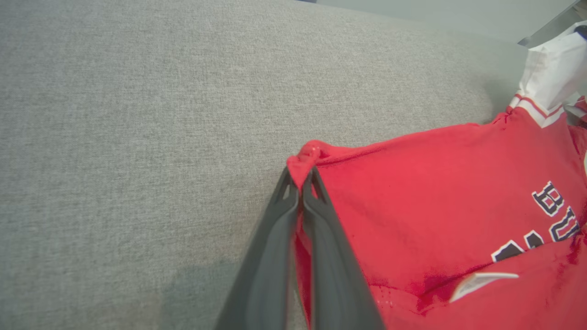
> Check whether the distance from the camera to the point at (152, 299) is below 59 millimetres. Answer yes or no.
no
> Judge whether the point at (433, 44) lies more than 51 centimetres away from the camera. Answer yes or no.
no
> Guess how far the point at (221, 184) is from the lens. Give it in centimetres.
13.7
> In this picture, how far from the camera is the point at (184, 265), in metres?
0.115
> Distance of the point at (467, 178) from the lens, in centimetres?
18.7
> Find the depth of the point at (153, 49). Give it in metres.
0.168
